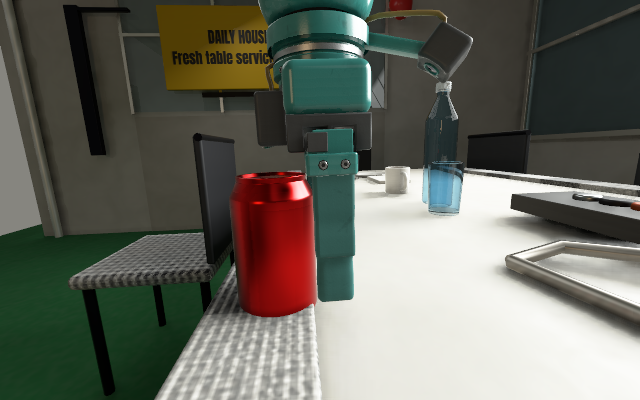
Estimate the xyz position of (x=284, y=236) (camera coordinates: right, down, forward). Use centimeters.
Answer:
(-2.5, 2.6, 18.5)

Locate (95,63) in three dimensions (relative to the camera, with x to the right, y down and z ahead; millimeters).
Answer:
(-2362, -1436, 2784)

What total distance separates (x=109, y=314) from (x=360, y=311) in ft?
6.129

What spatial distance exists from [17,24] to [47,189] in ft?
5.485

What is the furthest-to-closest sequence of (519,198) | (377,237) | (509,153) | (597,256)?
(509,153)
(519,198)
(377,237)
(597,256)

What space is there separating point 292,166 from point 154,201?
5.426 feet

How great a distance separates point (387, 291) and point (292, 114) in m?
0.196

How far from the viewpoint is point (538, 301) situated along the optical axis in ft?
0.771

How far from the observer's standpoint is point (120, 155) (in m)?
2.968

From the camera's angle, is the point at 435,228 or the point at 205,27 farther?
the point at 205,27

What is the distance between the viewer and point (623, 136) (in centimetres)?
226.2

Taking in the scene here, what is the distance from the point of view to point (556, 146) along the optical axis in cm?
285.4

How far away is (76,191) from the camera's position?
3003 millimetres

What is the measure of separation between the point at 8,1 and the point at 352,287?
4.364 metres

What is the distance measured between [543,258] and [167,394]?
0.373 metres

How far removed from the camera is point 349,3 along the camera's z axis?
0.508 ft

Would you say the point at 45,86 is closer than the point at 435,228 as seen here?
No

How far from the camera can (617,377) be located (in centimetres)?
15.7

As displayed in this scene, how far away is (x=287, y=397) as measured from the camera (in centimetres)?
13.1

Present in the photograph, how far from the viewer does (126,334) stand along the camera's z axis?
1338 millimetres

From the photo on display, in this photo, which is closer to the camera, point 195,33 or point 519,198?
point 519,198

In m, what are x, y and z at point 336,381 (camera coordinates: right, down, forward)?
(0.010, 0.110, 0.160)

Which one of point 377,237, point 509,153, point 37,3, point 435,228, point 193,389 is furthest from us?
point 37,3
